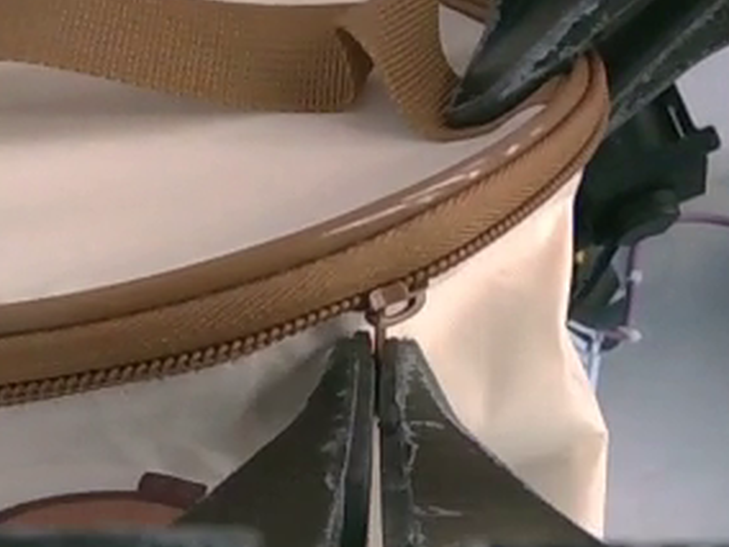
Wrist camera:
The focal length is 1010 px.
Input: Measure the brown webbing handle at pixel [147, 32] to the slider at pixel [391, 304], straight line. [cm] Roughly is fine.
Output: Around 9cm.
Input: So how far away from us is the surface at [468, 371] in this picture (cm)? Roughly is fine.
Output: Around 17cm.
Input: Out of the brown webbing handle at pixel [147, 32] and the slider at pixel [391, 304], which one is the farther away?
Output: The brown webbing handle.
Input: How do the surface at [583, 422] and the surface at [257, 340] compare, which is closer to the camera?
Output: The surface at [257, 340].
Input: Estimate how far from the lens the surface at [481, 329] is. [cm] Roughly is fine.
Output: Around 17cm.
